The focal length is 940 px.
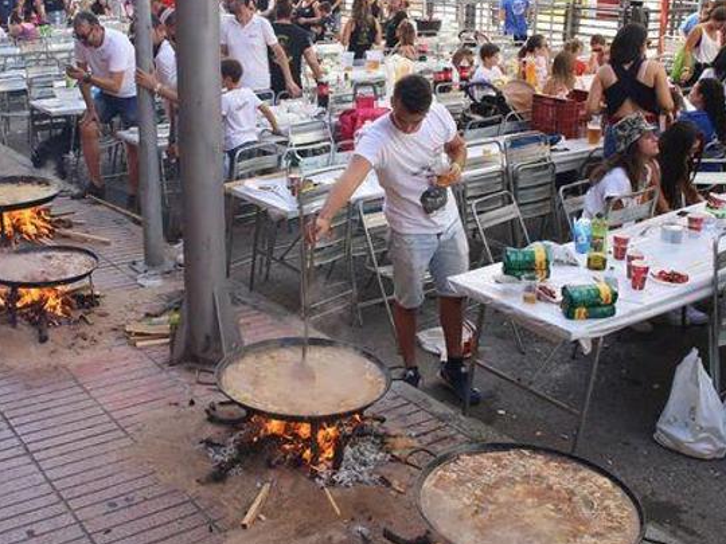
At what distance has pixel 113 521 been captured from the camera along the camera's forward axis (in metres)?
4.23

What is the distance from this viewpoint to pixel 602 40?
41.5ft

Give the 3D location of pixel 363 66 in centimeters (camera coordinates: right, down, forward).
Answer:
(0, -282, 1295)

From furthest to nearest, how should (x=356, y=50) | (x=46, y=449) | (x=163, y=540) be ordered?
1. (x=356, y=50)
2. (x=46, y=449)
3. (x=163, y=540)

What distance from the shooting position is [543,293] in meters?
5.02

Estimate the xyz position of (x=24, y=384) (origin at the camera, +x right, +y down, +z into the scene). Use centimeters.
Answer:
(-204, 68, 556)

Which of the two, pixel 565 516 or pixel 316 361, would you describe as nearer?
pixel 565 516

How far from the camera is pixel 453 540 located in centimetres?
339

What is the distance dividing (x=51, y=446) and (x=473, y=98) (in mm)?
6965

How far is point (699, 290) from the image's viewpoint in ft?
17.7

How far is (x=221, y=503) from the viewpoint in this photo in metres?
4.38

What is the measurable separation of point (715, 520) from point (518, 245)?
372cm

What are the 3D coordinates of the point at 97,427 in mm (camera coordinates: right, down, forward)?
(-1459, 857, 5071)

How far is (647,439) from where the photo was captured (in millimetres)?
5513

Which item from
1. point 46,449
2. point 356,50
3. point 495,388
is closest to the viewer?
point 46,449

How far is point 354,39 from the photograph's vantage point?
45.5ft

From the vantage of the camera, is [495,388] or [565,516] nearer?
[565,516]

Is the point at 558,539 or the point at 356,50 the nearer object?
the point at 558,539

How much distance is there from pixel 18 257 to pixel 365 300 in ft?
8.69

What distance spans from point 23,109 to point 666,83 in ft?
33.6

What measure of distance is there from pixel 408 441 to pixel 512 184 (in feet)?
11.4

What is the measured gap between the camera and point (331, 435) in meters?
4.59

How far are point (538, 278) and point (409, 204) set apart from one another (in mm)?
867
